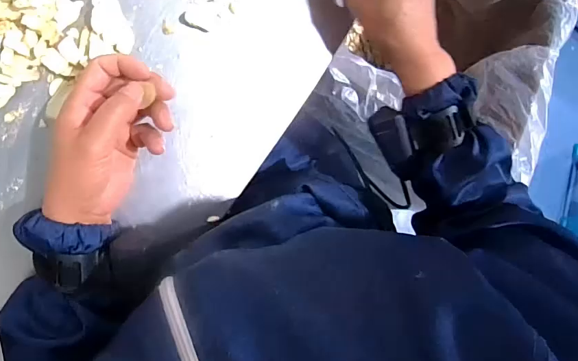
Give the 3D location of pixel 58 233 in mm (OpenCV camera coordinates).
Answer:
(-172, 44, 285)

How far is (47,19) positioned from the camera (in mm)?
304

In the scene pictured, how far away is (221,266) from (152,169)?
0.141 m

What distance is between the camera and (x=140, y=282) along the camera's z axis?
32.7 cm

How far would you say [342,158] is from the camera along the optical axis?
48.9 centimetres

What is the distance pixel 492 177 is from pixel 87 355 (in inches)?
14.79

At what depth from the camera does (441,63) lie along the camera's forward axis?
1.181ft

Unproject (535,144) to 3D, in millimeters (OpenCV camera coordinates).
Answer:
(378, -41, 556)

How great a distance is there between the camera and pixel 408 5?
0.333 meters

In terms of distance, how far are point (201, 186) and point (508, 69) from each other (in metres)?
0.514

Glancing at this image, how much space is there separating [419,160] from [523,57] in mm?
356

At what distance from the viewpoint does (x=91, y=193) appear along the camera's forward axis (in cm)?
28.7

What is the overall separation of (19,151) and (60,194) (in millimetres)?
90

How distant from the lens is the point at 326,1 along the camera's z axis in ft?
1.325

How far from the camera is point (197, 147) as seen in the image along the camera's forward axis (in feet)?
1.230

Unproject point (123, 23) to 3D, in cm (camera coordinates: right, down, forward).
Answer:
(-14.3, -14.1, 33.6)

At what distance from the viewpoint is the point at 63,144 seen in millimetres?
272
